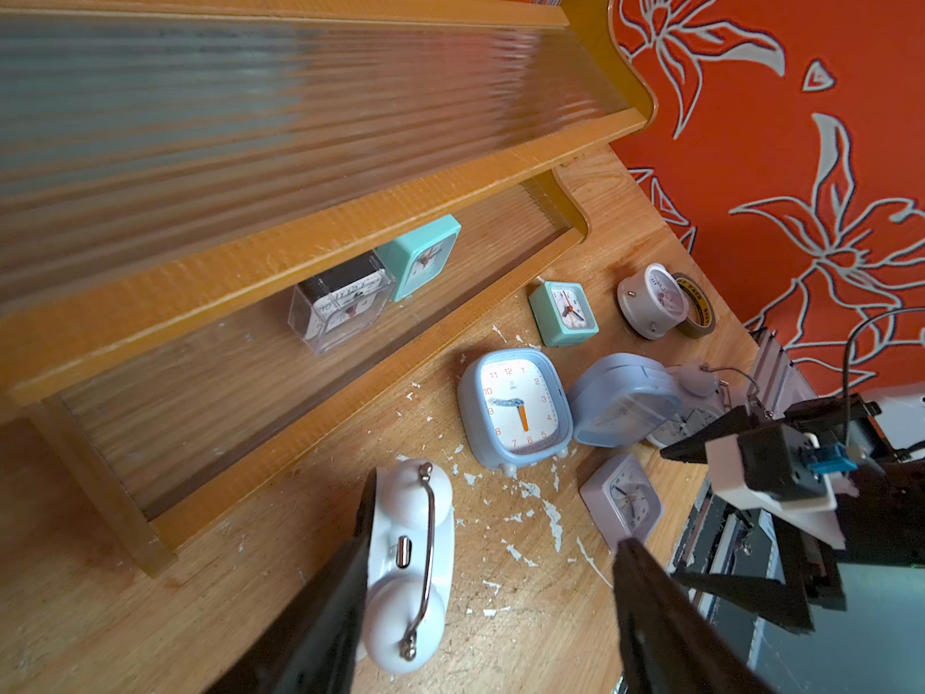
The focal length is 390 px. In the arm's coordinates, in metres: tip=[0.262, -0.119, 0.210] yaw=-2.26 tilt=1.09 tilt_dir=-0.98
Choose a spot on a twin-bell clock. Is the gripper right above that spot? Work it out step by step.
Twin-bell clock: at (412, 564)
Spot straight below the gripper: (334, 573)
Gap right in the image: about 0.019 m
Gap up in the image: about 0.002 m
Image right, in the arm's axes = (cos(yaw), sin(yaw)) = (cos(-2.26), sin(-2.26)) = (-0.636, -0.772)
Image up, in the arm's axes = (-sin(yaw), cos(yaw)) = (0.772, -0.636)
Move = gap right * image right + gap up * image up = 0.019 * (-0.636, -0.772) + 0.002 * (0.772, -0.636) = (-0.011, -0.016) m
Goal = tip + move = (0.262, -0.119) + (-0.011, -0.016) = (0.251, -0.135) m
Distance to move = sqrt((-0.011)^2 + (-0.016)^2) = 0.019 m
Lined up (within 0.02 m)? 0.019 < 0.02, so yes
